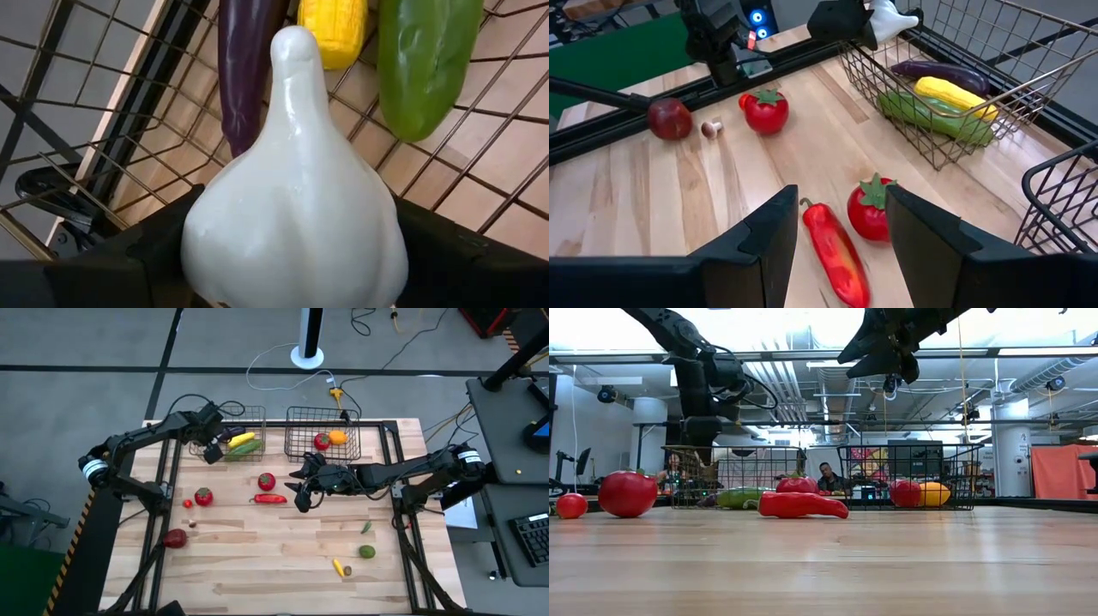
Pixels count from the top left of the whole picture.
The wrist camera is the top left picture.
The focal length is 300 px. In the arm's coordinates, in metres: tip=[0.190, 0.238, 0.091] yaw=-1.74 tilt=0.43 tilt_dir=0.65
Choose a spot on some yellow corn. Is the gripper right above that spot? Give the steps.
Yellow corn: at (332, 16)
Going straight down, the gripper lands at: (288, 198)
Gap right in the picture ≈ 0.011 m
Gap up in the picture ≈ 0.084 m
Picture right, in the arm's axes = (cos(yaw), sin(yaw)) = (cos(-1.74), sin(-1.74)) = (-0.168, -0.986)
Picture up, in the arm's axes = (-sin(yaw), cos(yaw)) = (0.986, -0.168)
Move = gap right × picture right + gap up × picture up = 0.011 × (-0.168, -0.986) + 0.084 × (0.986, -0.168) = (0.081, -0.025) m
Target = tip + move = (0.190, 0.238) + (0.081, -0.025) = (0.271, 0.213) m
Length of the move = √(0.081² + (-0.025)²) = 0.085 m
Lined up (within 0.02 m)? 0.085 ≥ 0.02, so no
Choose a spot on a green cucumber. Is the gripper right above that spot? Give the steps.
Green cucumber: at (426, 55)
Going straight down, the gripper lands at: (288, 198)
Gap right in the picture ≈ 0.055 m
Gap up in the picture ≈ 0.062 m
Picture right, in the arm's axes = (cos(yaw), sin(yaw)) = (cos(-1.74), sin(-1.74)) = (-0.168, -0.986)
Picture up, in the arm's axes = (-sin(yaw), cos(yaw)) = (0.986, -0.168)
Move = gap right × picture right + gap up × picture up = 0.055 × (-0.168, -0.986) + 0.062 × (0.986, -0.168) = (0.052, -0.065) m
Target = tip + move = (0.190, 0.238) + (0.052, -0.065) = (0.242, 0.173) m
Length of the move = √(0.052² + (-0.065)²) = 0.083 m
Lined up (within 0.02 m)? 0.083 ≥ 0.02, so no
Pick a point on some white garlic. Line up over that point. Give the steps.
White garlic: at (295, 208)
Going straight down, the gripper lands at: (288, 198)
Gap right in the picture ≈ 0.012 m
Gap up in the picture ≈ 0.008 m, after correcting for the viewing angle (in raw pixels, the point is below the landing spot)
Picture right, in the arm's axes = (cos(yaw), sin(yaw)) = (cos(-1.74), sin(-1.74)) = (-0.168, -0.986)
Picture up, in the arm's axes = (-sin(yaw), cos(yaw)) = (0.986, -0.168)
Move = gap right × picture right + gap up × picture up = 0.012 × (-0.168, -0.986) + 0.008 × (0.986, -0.168) = (0.006, -0.013) m
Target = tip + move = (0.190, 0.238) + (0.006, -0.013) = (0.196, 0.225) m
Length of the move = √(0.006² + (-0.013)²) = 0.014 m
Lined up before moving (within 0.02 m)? 0.014 < 0.02, so yes
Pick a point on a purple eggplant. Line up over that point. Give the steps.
Purple eggplant: at (245, 55)
Going straight down, the gripper lands at: (288, 198)
Gap right in the picture ≈ -0.039 m
Gap up in the picture ≈ 0.069 m
Picture right, in the arm's axes = (cos(yaw), sin(yaw)) = (cos(-1.74), sin(-1.74)) = (-0.168, -0.986)
Picture up, in the arm's axes = (-sin(yaw), cos(yaw)) = (0.986, -0.168)
Move = gap right × picture right + gap up × picture up = -0.039 × (-0.168, -0.986) + 0.069 × (0.986, -0.168) = (0.075, 0.027) m
Target = tip + move = (0.190, 0.238) + (0.075, 0.027) = (0.265, 0.265) m
Length of the move = √(0.075² + 0.027²) = 0.080 m
Lined up before moving (within 0.02 m)? 0.080 ≥ 0.02, so no
